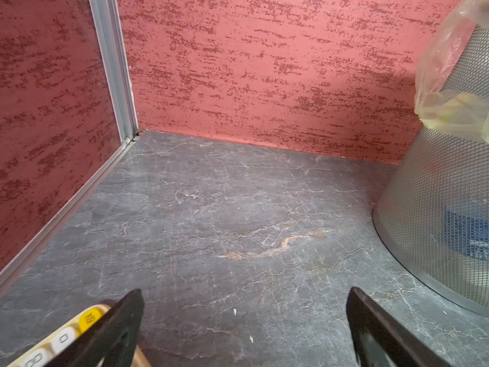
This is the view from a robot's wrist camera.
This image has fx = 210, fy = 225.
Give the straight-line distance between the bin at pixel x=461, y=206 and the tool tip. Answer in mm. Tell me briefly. 286 mm.
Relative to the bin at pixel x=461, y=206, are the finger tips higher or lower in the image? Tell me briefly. The finger tips are lower in the image.
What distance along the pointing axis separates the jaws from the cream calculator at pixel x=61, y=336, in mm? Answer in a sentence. That'd be 37 mm.
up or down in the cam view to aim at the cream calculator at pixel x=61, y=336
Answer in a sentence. Move down in the image.
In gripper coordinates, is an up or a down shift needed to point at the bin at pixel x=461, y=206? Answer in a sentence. It's down.
